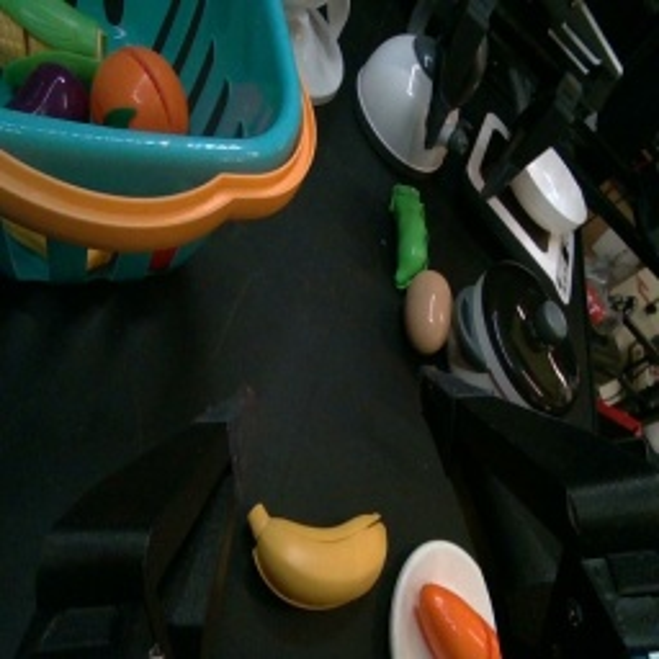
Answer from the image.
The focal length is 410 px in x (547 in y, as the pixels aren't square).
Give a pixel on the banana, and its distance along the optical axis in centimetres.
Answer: 320,554, 24 cm
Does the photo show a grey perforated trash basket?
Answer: no
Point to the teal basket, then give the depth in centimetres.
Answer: 186,155, 15 cm
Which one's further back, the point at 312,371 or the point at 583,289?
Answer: the point at 583,289
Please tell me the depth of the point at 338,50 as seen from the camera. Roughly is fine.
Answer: ~45 cm
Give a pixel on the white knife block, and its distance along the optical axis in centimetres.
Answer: not visible
